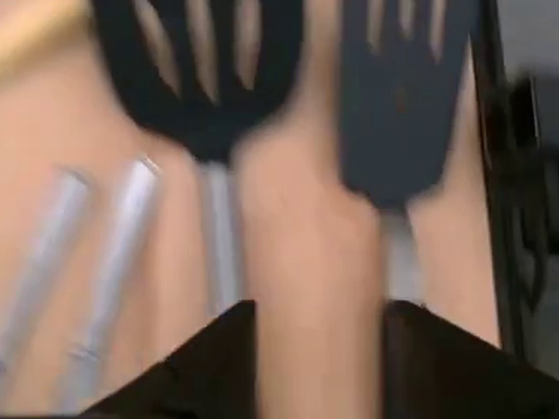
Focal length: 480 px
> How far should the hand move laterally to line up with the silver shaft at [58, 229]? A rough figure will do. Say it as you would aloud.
Left thirteen centimetres.
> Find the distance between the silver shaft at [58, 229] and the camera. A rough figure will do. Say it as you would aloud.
Twenty-five centimetres.
